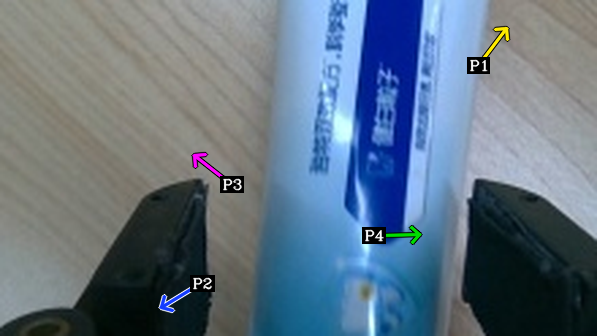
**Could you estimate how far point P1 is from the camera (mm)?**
About 142 mm.

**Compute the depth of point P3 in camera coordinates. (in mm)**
About 145 mm.

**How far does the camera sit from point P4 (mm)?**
About 99 mm.

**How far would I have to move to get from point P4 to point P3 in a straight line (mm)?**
About 66 mm.

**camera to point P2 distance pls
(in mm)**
About 69 mm.

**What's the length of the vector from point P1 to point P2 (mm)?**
About 109 mm.

